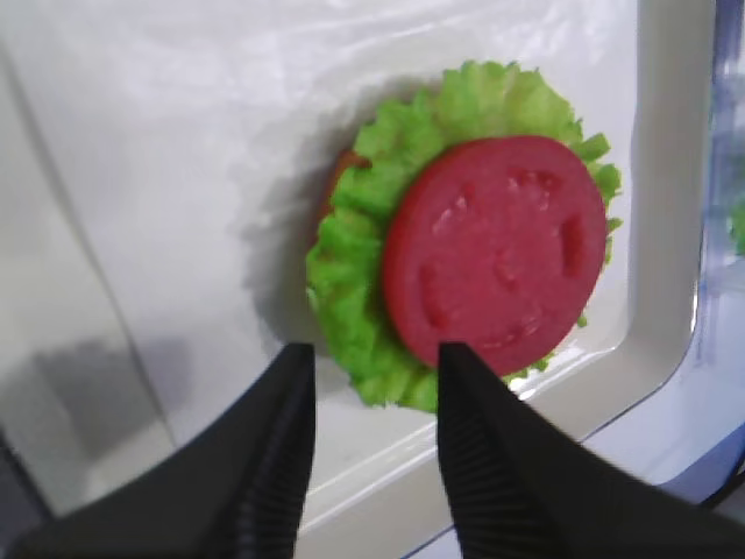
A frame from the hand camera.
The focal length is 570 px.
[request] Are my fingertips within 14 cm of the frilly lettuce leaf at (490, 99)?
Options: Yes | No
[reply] Yes
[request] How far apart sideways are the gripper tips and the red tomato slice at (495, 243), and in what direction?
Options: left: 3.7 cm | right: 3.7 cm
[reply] right: 3.7 cm
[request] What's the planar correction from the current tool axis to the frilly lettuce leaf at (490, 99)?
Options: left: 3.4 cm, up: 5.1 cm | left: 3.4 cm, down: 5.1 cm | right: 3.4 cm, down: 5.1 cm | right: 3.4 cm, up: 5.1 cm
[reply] right: 3.4 cm, up: 5.1 cm
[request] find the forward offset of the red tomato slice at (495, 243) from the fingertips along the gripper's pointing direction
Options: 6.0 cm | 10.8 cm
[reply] 6.0 cm
